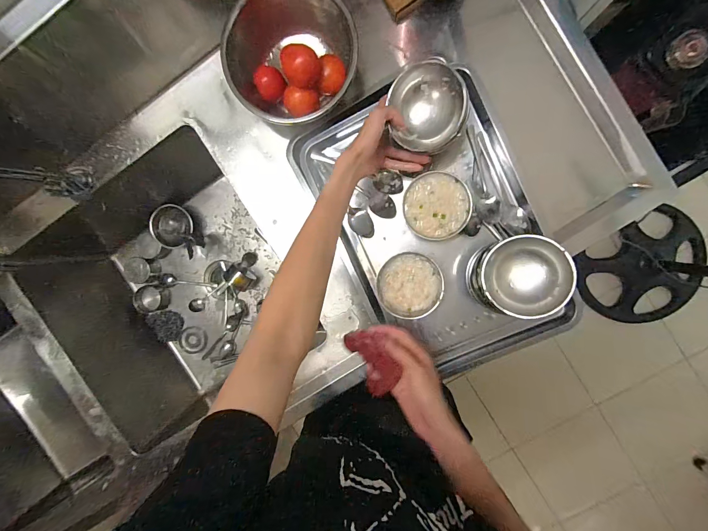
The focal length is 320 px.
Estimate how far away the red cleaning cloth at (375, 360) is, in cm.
45.8
